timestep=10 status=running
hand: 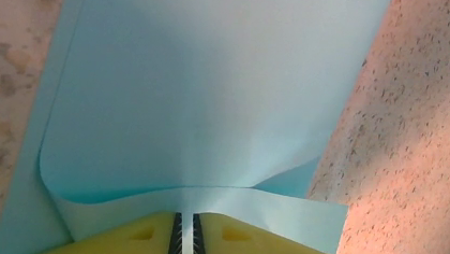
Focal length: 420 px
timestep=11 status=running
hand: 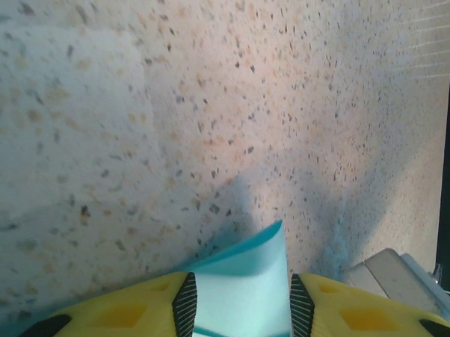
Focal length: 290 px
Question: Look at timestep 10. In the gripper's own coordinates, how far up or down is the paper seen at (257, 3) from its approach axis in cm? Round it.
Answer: Up 5 centimetres.

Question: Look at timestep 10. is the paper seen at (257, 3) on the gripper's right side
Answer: Yes.

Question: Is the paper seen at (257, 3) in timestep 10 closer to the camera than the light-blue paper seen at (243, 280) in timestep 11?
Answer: Yes.

